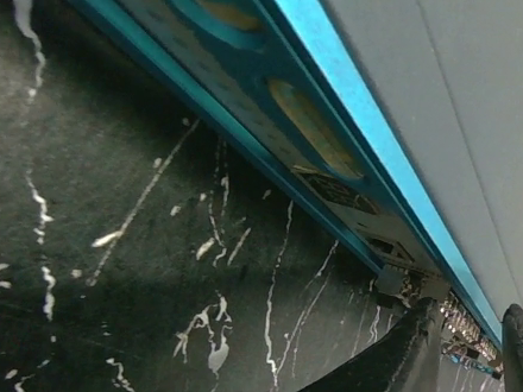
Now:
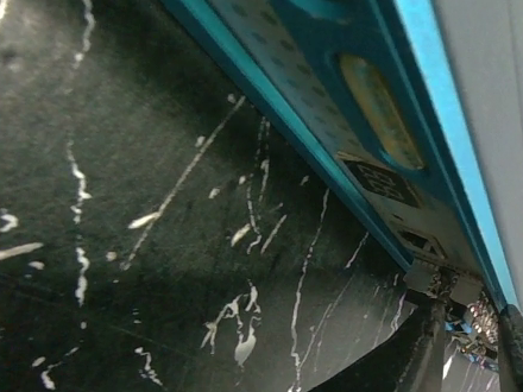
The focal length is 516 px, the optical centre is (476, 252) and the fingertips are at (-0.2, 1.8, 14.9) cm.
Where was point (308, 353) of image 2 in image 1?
[284, 359]
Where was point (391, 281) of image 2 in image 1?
[366, 287]
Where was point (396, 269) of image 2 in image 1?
[370, 274]
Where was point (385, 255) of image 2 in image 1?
[357, 262]
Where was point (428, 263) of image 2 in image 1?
[398, 267]
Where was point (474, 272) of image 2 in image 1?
[441, 274]
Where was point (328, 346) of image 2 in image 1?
[305, 352]
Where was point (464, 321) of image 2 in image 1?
[438, 321]
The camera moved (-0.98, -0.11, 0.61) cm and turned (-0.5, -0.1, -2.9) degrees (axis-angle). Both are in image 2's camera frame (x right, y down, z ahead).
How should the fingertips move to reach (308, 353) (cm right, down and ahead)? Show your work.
In image 1: (284, 359)
Lens distortion: small
Corrected for the turn = (284, 359) rotated by (0.5, 0.1, 2.9) degrees = (280, 344)
Parallax in x = 280 - 308 = -28 px
Pixels from centre = 280 - 476 = -196 px
Depth = (focal length × move right - pixels from centre × move ahead) / parallax = (516 × (-0.98) - (-196) × 0.61) / (-28) = (-505.68 - (-119.56)) / (-28) = -386.12 / (-28) = 13.8 cm
Right of the camera = (x - centre x) × depth / focal length = (308 - 476) × 13.8 / 516 = -4.5 cm
Down from the camera = (y - centre y) × depth / focal length = (353 - 252) × 13.8 / 516 = 2.7 cm
From the fingertips = (right, down, depth) - fingertips = (-4.5, 2.7, 13.8) - (-0.2, 1.8, 14.9) = (-4.3, 0.9, -1.1) cm
Between the fingers? maybe
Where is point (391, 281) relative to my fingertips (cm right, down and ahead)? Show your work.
In image 1: (366, 287)
Lens distortion: small
Corrected for the turn = (366, 287) rotated by (0.5, 0.1, 2.9) degrees = (365, 277)
Parallax in x = 365 - 391 = -26 px
Pixels from centre = 365 - 476 = -111 px
Depth = (focal length × move right - pixels from centre × move ahead) / parallax = (516 × (-0.98) - (-111) × 0.61) / (-26) = (-505.68 - (-67.71)) / (-26) = -437.97 / (-26) = 16.8 cm
Right of the camera = (x - centre x) × depth / focal length = (391 - 476) × 16.8 / 516 = -2.8 cm
Down from the camera = (y - centre y) × depth / focal length = (281 - 252) × 16.8 / 516 = 0.9 cm
From the fingertips = (right, down, depth) - fingertips = (-2.8, 0.9, 16.8) - (-0.2, 1.8, 14.9) = (-2.6, -0.9, 1.9) cm
Between the fingers? no
